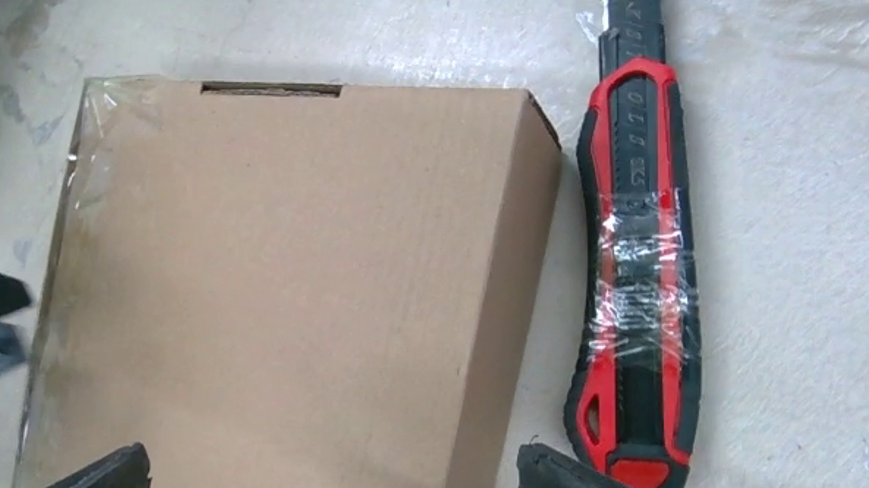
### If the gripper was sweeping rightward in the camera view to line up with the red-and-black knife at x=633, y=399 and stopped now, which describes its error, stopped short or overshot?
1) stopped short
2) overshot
1) stopped short

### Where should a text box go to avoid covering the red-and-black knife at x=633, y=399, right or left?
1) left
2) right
1) left

